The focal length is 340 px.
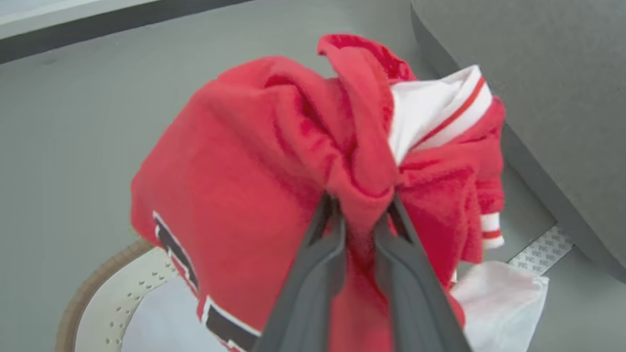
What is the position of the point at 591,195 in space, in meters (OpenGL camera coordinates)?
(0.318, -0.023, -0.352)

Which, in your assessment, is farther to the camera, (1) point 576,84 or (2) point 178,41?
(2) point 178,41

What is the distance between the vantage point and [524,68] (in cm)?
36.8

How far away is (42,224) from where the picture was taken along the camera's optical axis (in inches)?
18.11

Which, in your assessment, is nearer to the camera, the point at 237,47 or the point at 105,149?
the point at 105,149

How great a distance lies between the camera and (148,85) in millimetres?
558

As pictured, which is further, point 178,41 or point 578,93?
point 178,41

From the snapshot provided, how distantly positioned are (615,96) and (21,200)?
700mm

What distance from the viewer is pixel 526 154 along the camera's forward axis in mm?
417

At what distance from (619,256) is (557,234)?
13.3 centimetres

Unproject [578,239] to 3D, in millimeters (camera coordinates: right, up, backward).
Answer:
(354, -86, -415)

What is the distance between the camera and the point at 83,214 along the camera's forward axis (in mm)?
468

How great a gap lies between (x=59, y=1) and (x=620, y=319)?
0.938 m

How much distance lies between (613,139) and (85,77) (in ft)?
2.328

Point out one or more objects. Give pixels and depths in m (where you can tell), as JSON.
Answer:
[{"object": "seat", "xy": [602, 75], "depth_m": 0.297}, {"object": "garment", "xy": [267, 152]}, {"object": "basket", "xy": [110, 301], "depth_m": 0.309}]

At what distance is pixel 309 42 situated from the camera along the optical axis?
620 mm

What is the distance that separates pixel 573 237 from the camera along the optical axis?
420 mm

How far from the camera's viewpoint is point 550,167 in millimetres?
388
